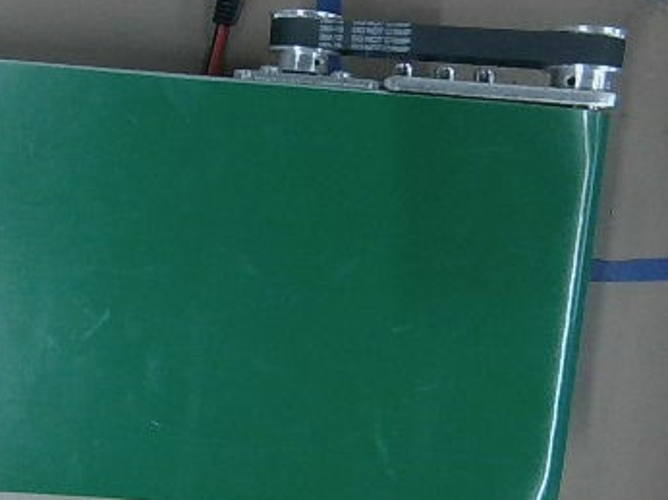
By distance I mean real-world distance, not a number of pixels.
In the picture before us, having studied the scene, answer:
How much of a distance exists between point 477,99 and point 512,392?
104 mm

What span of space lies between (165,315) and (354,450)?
8.3 cm

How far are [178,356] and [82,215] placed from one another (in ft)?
0.195

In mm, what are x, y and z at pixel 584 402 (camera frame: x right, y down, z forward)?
(110, 68, 405)

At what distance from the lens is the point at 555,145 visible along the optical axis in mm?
315

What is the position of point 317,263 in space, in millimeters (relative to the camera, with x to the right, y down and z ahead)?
(-6, 5, 312)

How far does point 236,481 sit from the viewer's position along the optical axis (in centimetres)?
31.6

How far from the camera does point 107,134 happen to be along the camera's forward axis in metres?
0.298

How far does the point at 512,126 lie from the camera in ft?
1.023

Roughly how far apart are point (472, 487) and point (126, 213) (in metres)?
0.158

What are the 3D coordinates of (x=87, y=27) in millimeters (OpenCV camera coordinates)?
(-100, -90, 357)

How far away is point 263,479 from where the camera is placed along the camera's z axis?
31.7 cm

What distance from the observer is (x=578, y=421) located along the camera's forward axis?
0.406 metres

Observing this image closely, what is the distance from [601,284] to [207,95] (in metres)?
0.198

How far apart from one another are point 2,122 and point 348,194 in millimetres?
120

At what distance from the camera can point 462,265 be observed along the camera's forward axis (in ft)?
1.041

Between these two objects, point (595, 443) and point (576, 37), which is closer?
point (576, 37)

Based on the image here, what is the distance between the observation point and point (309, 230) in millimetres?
310

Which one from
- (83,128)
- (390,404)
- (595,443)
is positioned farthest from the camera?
(595,443)

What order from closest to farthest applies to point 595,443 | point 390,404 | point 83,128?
point 83,128
point 390,404
point 595,443

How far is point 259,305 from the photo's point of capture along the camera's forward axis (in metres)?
0.311
